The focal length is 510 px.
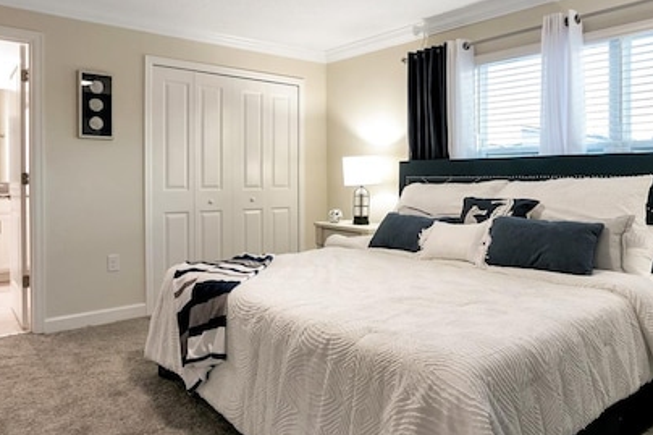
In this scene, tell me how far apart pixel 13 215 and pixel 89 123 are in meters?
1.05

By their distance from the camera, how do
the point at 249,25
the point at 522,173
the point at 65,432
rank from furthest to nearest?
the point at 249,25
the point at 522,173
the point at 65,432

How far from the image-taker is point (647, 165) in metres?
2.93

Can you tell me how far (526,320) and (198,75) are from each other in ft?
11.9

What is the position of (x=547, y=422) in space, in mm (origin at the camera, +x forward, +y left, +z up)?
(1546, -650, -604)

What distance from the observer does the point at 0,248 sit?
5.46 m

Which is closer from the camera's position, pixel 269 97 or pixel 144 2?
pixel 144 2

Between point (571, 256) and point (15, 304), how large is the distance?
164 inches

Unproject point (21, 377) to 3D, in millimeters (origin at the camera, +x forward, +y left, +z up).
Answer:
(2912, 1750, -914)

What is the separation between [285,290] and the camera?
7.21 feet

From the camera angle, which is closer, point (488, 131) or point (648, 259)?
point (648, 259)

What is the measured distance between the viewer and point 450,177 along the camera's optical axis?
393 centimetres

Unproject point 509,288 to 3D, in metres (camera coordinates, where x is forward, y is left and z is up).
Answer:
(2.23, -0.79, -0.30)

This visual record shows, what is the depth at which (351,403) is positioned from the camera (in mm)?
1575

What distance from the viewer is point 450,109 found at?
3.97 metres

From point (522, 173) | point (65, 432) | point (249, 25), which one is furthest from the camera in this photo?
point (249, 25)

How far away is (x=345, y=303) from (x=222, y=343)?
1.96 feet

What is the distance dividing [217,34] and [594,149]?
3173mm

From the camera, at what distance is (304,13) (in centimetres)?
399

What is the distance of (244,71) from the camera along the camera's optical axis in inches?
185

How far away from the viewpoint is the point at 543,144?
11.4ft

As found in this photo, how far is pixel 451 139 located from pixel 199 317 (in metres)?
2.53
